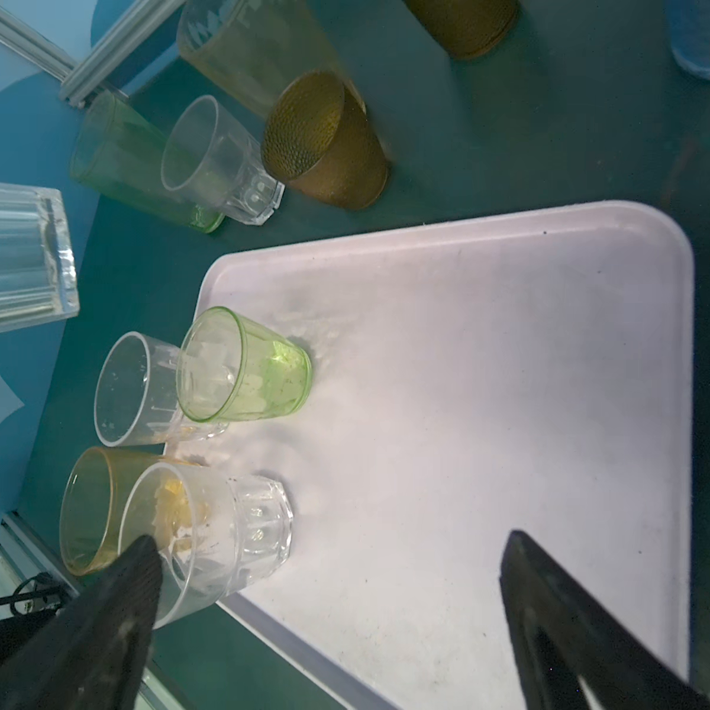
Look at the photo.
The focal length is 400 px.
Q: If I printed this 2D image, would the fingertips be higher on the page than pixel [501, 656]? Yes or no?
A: Yes.
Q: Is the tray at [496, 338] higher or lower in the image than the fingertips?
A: Higher.
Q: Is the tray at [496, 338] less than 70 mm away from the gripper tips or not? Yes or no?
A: No.
